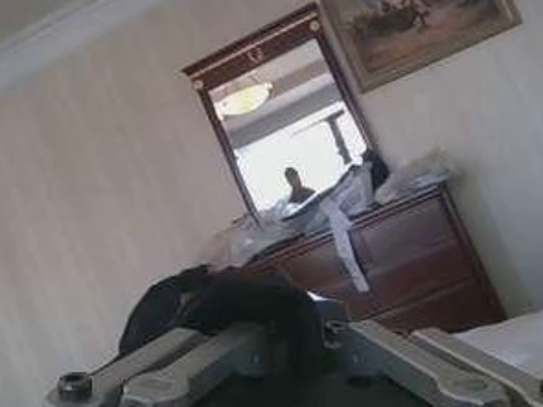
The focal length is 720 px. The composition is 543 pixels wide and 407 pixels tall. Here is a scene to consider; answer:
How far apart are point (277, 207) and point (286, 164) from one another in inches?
8.54

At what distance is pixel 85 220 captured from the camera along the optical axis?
3.870 metres

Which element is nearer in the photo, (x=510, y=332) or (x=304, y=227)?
(x=510, y=332)

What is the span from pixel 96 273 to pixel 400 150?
1.723 m

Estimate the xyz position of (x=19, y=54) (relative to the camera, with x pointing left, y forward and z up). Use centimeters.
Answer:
(139.0, 388.9, 82.1)

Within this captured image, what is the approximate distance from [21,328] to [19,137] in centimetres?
105.7

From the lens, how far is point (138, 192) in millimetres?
3782

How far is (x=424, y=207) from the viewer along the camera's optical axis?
9.741 ft

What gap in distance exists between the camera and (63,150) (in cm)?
387.1

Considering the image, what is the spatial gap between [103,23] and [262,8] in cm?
87.0

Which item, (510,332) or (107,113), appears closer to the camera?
(510,332)

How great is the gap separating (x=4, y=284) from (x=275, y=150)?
172.5cm

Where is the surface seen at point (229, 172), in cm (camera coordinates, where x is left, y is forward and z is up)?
(21.6, 365.1, 16.1)

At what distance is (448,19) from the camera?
3.330 meters

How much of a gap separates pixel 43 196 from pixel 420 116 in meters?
2.049

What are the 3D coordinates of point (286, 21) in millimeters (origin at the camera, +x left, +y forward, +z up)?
(-70, 3459, 886)

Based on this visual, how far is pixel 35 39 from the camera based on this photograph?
12.639 ft

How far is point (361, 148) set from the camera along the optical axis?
3451 millimetres

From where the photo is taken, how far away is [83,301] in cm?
390.4

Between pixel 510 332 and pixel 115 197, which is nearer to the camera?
pixel 510 332

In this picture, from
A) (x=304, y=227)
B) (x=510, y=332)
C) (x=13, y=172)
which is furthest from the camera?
(x=13, y=172)

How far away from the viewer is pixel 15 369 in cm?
402.8

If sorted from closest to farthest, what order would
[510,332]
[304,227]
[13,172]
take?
[510,332] → [304,227] → [13,172]
